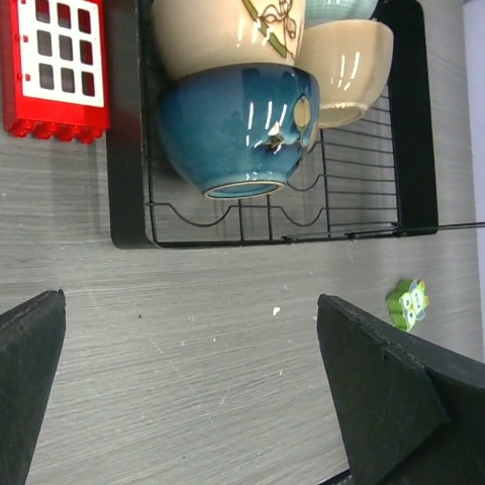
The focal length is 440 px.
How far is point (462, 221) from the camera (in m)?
0.718
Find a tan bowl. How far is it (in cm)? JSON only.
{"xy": [213, 32], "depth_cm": 28.1}
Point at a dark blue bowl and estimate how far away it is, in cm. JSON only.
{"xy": [236, 113], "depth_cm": 26.8}
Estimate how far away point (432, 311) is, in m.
0.641
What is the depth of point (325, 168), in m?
0.472
